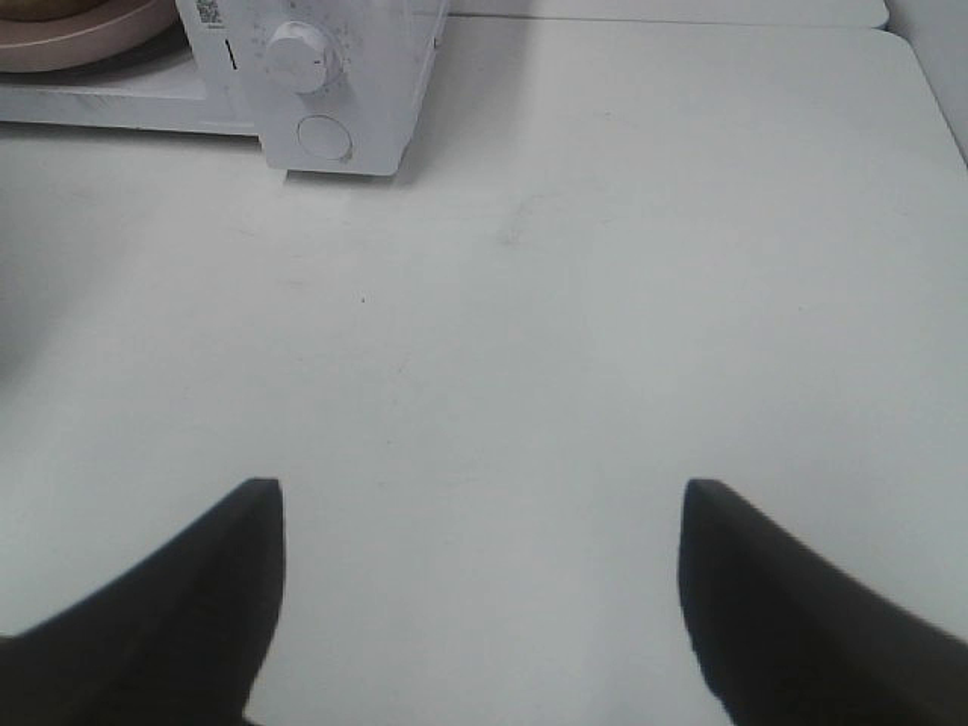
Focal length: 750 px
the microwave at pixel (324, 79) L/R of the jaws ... left
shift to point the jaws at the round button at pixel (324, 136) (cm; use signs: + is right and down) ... -9.7, -1.6
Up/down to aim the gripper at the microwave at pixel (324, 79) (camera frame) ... up
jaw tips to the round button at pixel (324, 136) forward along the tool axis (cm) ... 41.4
